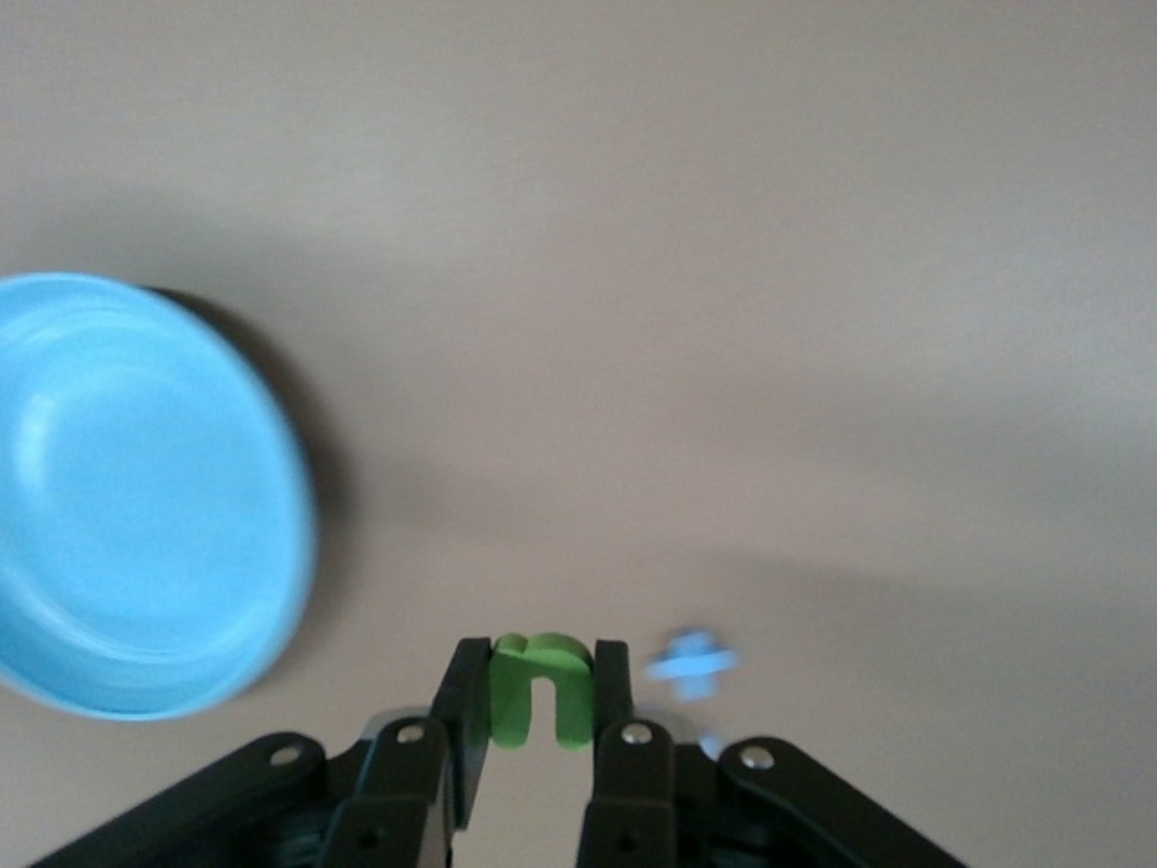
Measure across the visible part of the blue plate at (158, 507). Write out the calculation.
Real size: about 18.6 cm
Opposite edges: (157, 295), (157, 718)
Size in the image = 718 - 295 = 423 px
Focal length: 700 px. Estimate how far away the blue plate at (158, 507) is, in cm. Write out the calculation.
Depth = focal length * real size / size in the image = 700 * 18.6 / 423 = 30.8 cm
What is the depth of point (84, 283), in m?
0.277
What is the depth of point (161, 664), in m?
0.324
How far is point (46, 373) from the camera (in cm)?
31.1
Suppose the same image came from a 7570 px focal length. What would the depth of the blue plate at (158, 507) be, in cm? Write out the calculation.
Depth = focal length * real size / size in the image = 7570 * 18.6 / 423 = 332.9 cm
